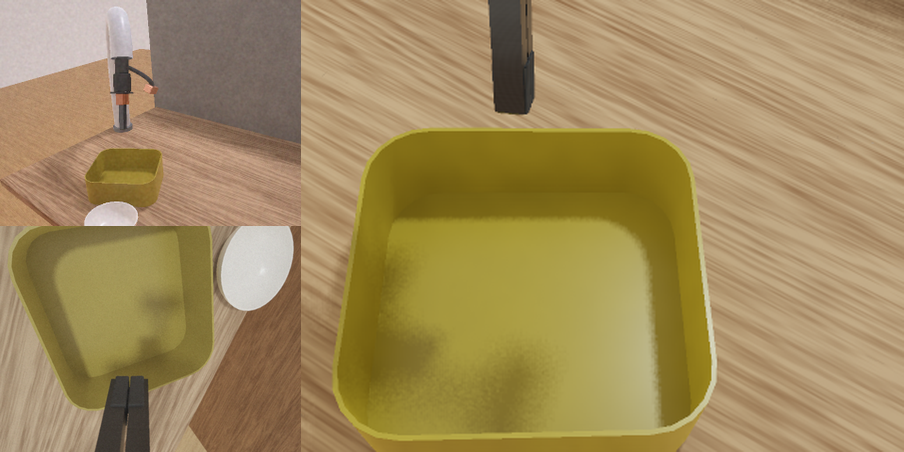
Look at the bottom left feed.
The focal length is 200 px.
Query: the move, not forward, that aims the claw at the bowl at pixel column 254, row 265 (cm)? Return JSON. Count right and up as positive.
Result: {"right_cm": 21.4, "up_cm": 4.6}
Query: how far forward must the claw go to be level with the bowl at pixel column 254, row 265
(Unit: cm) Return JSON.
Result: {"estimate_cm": 27.6}
